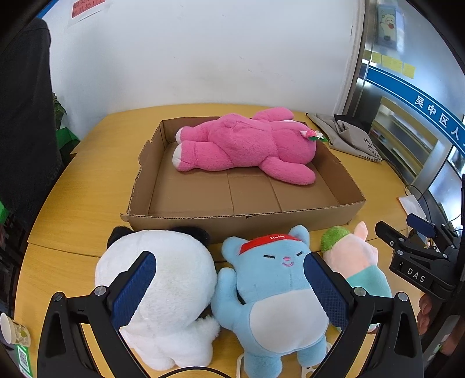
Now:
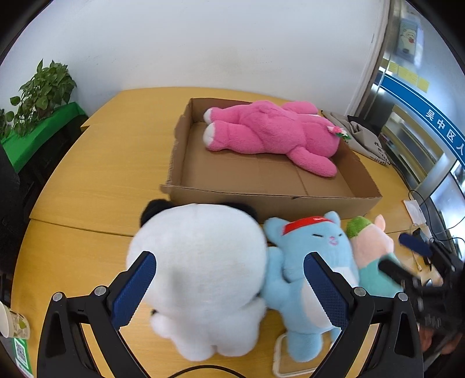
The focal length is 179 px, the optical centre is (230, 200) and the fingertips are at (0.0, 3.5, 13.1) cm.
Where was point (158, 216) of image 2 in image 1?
[113, 244]
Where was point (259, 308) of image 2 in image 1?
[210, 327]
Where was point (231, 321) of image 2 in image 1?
[177, 338]
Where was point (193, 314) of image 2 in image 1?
[140, 329]
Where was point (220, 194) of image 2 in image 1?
[169, 220]
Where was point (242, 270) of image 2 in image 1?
[178, 293]
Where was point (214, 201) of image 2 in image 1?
[165, 226]
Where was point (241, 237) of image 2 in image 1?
[179, 262]
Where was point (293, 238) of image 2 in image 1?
[245, 259]
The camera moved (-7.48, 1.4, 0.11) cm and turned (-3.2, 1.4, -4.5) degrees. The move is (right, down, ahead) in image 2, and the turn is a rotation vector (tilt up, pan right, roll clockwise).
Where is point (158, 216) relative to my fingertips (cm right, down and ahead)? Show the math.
In image 1: (113, 244)
Lens distortion: too large to triangulate
Estimated depth ≈ 18.2 cm
Right of the camera ≈ -7.8 cm
Down from the camera ≈ 1.7 cm
Offset = (right, down, depth) - fingertips = (-7.8, 1.7, 18.2) - (0.0, 3.5, 13.1) = (-7.8, -1.8, 5.1) cm
Would the fingertips close on that exact spot? no
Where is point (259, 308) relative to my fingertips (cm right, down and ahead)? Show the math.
In image 1: (210, 327)
Lens distortion: too large to triangulate
Estimated depth ≈ 18.7 cm
Right of the camera ≈ 3.5 cm
Down from the camera ≈ 13.0 cm
Offset = (right, down, depth) - fingertips = (3.5, 13.0, 18.7) - (0.0, 3.5, 13.1) = (3.5, 9.5, 5.6) cm
Would the fingertips close on that exact spot? no
